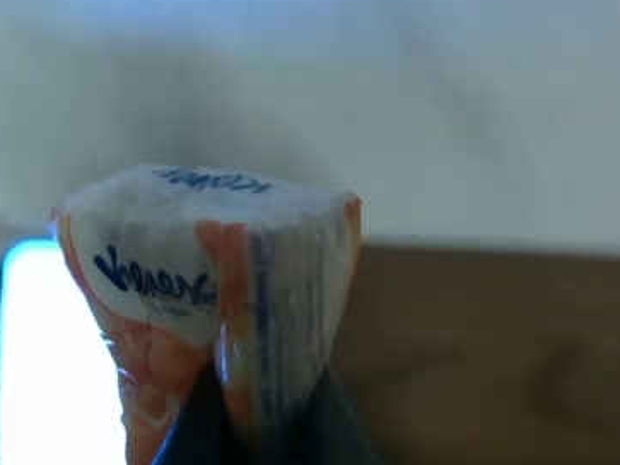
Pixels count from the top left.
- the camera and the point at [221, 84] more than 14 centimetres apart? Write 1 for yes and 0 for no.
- 1
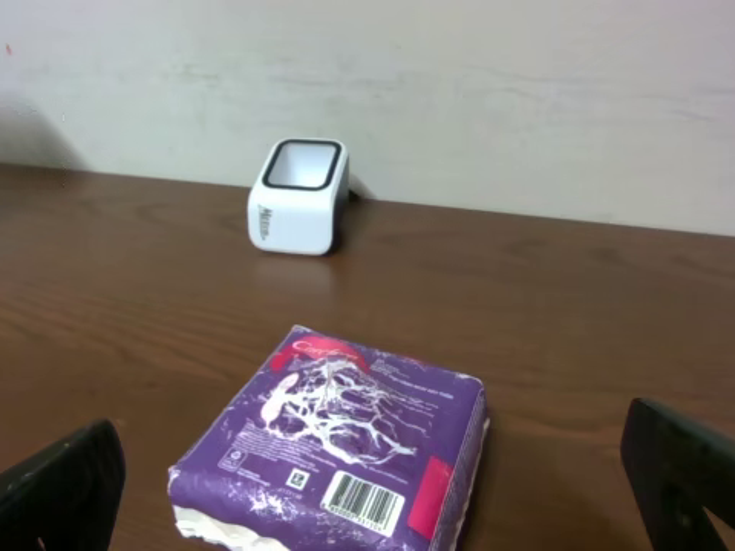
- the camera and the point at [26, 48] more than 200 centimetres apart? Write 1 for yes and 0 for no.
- 0
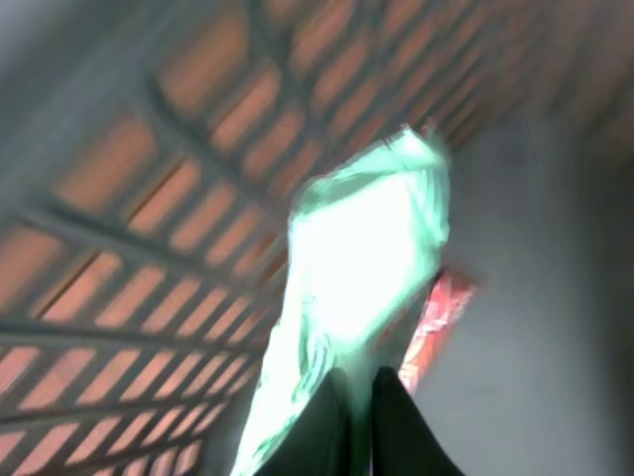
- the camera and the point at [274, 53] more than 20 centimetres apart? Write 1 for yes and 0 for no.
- 0
